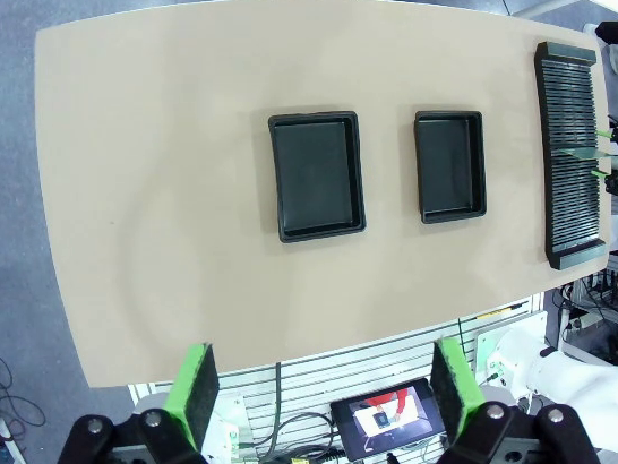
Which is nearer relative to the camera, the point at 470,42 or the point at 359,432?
the point at 470,42

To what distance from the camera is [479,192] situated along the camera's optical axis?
0.695 m

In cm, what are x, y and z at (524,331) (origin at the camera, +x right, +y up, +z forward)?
(56.6, -26.4, 95.2)

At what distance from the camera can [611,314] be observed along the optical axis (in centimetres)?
159.2

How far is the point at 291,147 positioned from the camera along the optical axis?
620 mm

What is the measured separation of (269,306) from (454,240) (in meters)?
0.354

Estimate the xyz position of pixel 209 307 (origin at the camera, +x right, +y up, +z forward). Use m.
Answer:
(-0.158, -0.120, 0.632)

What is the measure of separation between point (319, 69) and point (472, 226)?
40.1cm

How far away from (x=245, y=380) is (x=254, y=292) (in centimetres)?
27.2

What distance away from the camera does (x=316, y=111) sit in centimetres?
62.1

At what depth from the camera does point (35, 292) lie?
1345mm

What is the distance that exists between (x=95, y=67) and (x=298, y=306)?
501mm

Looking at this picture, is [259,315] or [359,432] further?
[359,432]

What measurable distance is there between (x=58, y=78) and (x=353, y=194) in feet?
1.661

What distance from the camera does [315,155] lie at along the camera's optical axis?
63.0 cm

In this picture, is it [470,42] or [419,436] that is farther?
[419,436]

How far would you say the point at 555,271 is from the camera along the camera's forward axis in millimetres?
806

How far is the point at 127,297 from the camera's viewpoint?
0.597 meters

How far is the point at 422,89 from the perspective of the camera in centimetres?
65.8

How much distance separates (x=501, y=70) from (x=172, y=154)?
0.622 metres

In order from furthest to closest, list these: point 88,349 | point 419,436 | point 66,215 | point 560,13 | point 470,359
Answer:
point 560,13 > point 470,359 > point 419,436 > point 88,349 > point 66,215

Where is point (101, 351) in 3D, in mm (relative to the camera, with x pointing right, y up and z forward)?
(-346, -198, 599)

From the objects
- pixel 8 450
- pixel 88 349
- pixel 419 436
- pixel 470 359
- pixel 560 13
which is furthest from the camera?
pixel 560 13
